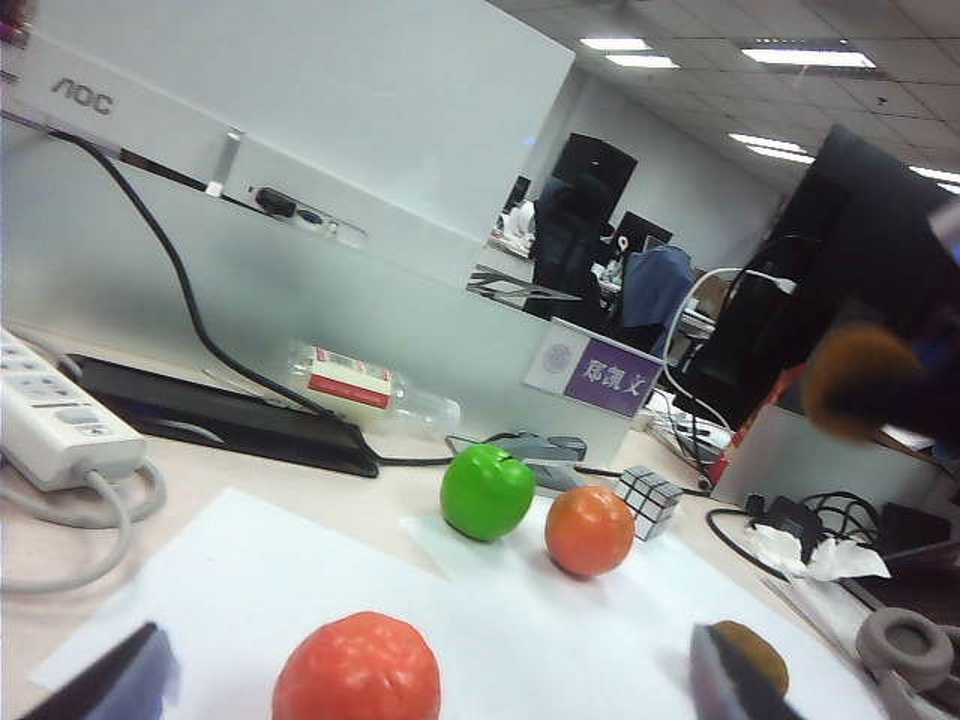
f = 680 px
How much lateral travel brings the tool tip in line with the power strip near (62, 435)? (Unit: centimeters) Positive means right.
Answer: -24.5
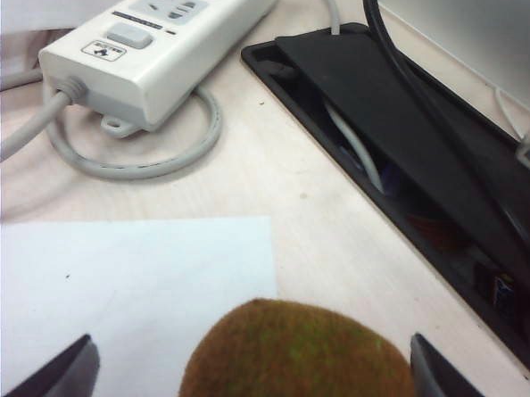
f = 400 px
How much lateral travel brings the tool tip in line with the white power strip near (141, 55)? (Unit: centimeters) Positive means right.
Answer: -6.7
